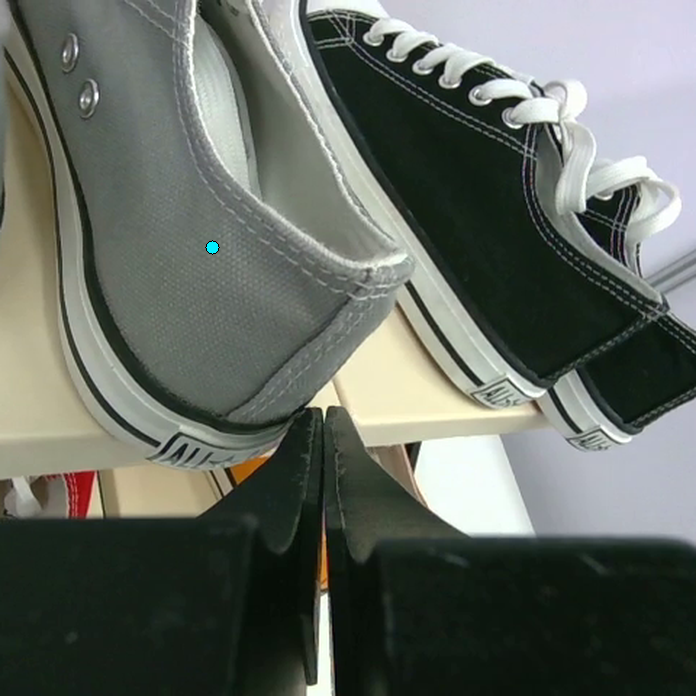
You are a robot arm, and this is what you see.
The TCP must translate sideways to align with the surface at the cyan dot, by 0.8 in left.
